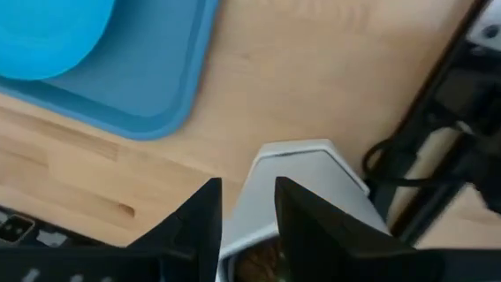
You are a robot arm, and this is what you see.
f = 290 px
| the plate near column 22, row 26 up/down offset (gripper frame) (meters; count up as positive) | 0.062 |
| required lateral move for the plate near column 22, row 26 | left |
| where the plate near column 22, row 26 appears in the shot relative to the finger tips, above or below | above |
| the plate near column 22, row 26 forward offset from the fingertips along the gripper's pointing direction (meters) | 0.223 |
